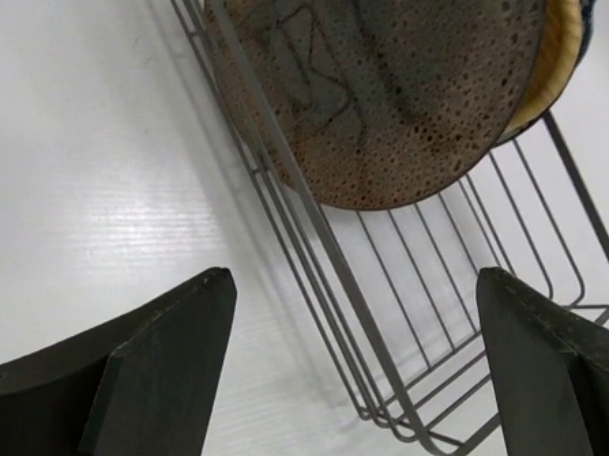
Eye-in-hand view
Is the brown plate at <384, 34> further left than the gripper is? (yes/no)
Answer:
No
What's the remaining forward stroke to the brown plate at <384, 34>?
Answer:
Still 21.0 cm.
